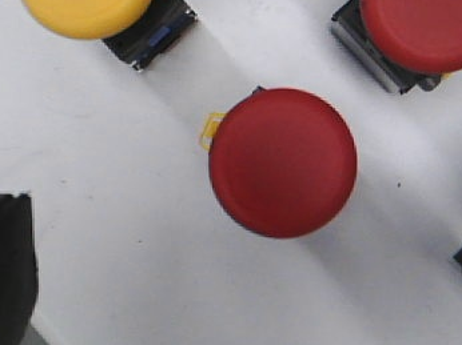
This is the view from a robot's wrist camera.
Question: How far past the fingertips, in the pointing direction, is the red button at (281, 156)? Reply in plain English.
Answer: Close to 6 centimetres.

